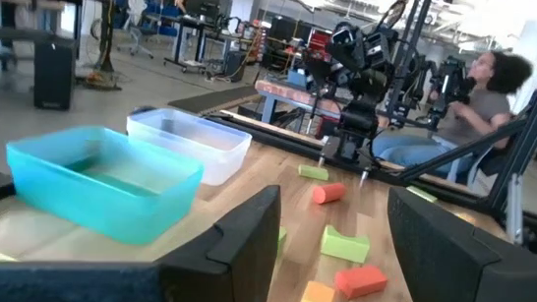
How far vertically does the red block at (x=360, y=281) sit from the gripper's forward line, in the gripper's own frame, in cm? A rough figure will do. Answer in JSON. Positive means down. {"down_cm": 22}
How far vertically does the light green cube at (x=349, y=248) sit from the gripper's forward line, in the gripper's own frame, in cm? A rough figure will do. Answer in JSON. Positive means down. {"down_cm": 22}
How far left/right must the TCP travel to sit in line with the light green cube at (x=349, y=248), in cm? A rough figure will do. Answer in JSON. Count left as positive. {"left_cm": -4}
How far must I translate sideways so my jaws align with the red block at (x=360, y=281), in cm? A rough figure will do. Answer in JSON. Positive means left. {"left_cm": -5}
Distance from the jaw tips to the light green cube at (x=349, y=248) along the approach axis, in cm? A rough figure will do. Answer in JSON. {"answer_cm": 26}
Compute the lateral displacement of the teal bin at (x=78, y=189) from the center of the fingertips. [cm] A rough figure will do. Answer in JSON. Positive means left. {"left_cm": 26}
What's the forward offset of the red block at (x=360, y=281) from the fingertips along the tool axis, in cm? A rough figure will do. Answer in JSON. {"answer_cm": 20}
